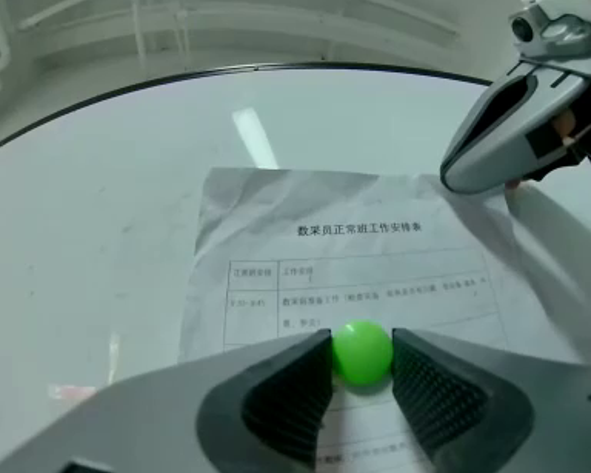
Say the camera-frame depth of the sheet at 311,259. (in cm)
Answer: Depth: 13 cm.
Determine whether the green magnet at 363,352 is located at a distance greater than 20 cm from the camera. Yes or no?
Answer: no
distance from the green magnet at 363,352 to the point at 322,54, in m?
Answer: Around 2.18 m.
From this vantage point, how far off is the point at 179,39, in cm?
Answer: The point at 179,39 sits about 128 cm away.
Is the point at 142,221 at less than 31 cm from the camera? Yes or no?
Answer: yes
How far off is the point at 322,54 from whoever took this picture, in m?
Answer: Roughly 1.61 m from the viewpoint.
